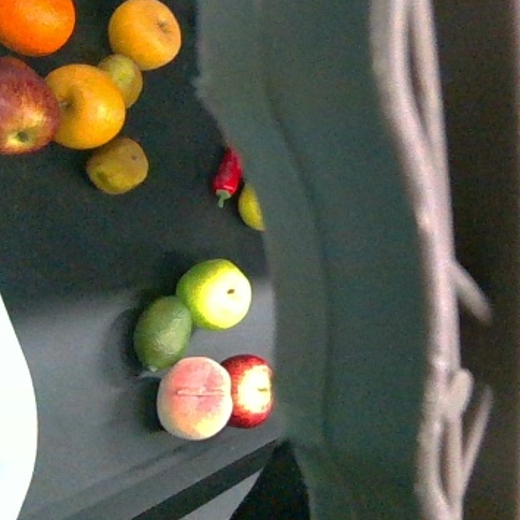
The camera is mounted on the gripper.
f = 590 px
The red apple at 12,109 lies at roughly 477 millimeters from the camera.
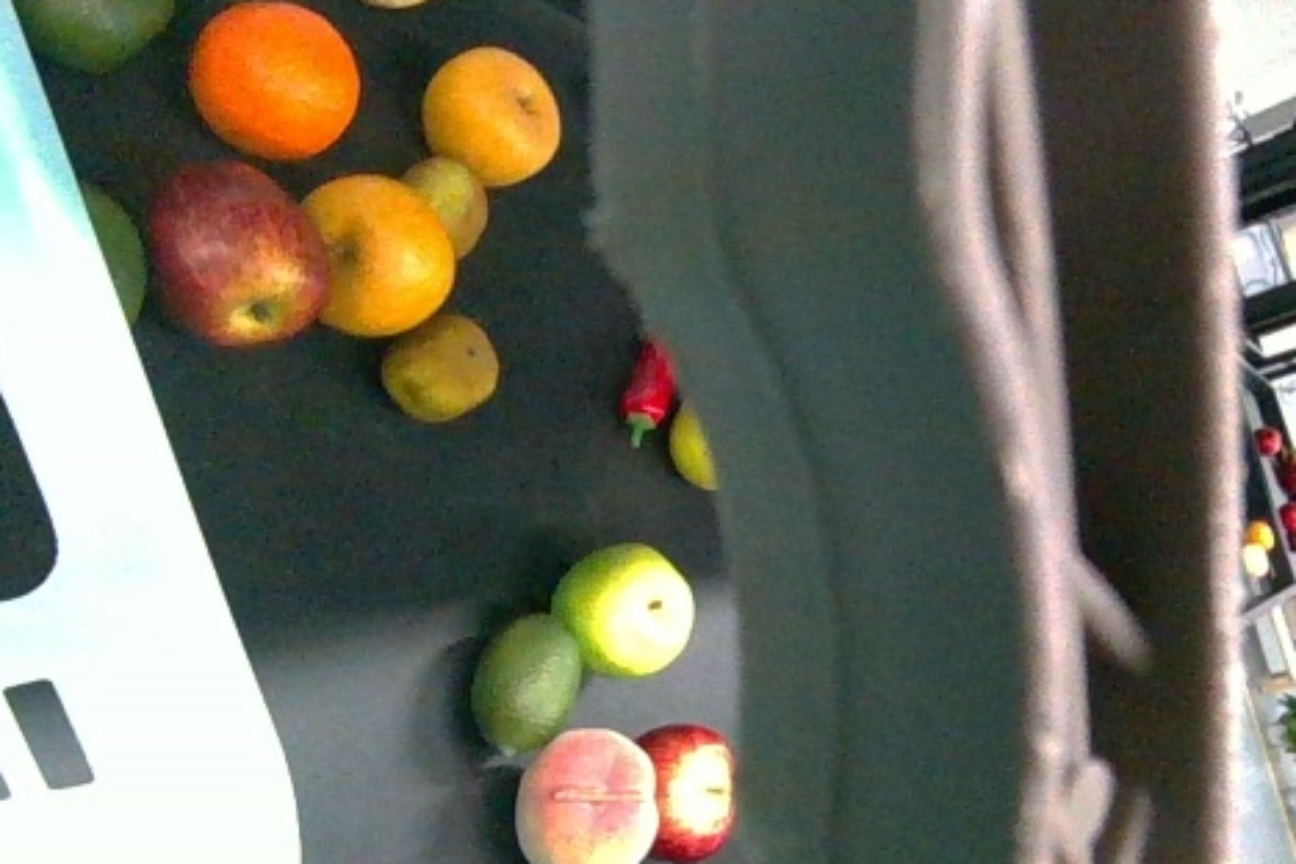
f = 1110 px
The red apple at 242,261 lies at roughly 476 millimeters from the camera.
